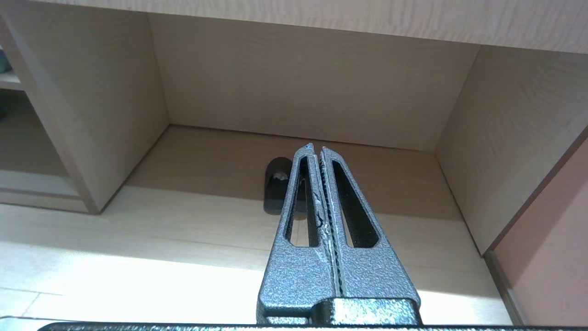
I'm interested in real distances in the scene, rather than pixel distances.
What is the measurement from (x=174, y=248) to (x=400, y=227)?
69.8cm

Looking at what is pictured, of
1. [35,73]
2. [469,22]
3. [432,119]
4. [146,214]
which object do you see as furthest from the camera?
[432,119]

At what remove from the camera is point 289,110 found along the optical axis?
1.211m

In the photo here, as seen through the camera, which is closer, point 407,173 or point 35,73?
point 35,73

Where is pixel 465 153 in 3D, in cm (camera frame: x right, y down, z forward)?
(59.3, -4.4, 101.4)

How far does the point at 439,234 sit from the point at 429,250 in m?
0.081

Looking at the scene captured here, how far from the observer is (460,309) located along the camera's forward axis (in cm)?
75.8

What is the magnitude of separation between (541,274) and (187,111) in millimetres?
1279

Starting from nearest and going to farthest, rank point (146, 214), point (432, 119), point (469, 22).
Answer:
point (469, 22) < point (146, 214) < point (432, 119)

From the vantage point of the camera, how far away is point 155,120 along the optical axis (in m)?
1.178

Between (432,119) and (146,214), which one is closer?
(146,214)

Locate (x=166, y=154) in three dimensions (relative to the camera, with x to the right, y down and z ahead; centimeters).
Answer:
(-50.0, -4.8, 115.3)

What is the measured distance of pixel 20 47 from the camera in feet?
1.968

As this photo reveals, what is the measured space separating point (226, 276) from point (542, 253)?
775mm

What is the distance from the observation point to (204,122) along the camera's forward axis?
50.40 inches

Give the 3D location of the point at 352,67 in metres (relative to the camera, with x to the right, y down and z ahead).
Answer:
(0.216, -0.365, 1.084)

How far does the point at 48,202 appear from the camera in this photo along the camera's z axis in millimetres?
894

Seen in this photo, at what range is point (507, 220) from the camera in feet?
2.548

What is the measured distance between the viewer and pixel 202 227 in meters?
0.905

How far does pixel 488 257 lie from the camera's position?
0.851m

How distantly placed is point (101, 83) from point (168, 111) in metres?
0.424

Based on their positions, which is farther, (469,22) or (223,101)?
(223,101)

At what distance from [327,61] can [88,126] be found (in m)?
0.791
